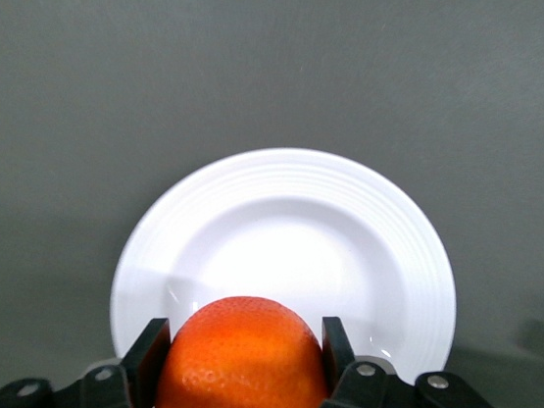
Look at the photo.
Q: closer to camera: the orange at pixel 241,366 or the point at 53,173?
A: orange at pixel 241,366
Q: Find the distance between the point at 191,362 and the orange at pixel 241,366. Measure in mm. Number only.
A: 17
Q: What's the camera's distance to the point at 310,397 in mm? Number only.
A: 123
Q: Depth estimate for the point at 138,342, please. Measure in mm. Number only.
A: 135
Q: Which has the larger distance to the camera, the point at 332,210 or the point at 191,362?
A: point at 332,210
Q: Estimate how far from the lens the point at 514,191 is. Measure in mm. Number only.
A: 266
Q: Is the point at 354,287 less than 140 millimetres from the camera?
A: no
Q: In the actual world, the point at 514,191 is how far from the point at 332,210 in mm? Number only.
A: 134
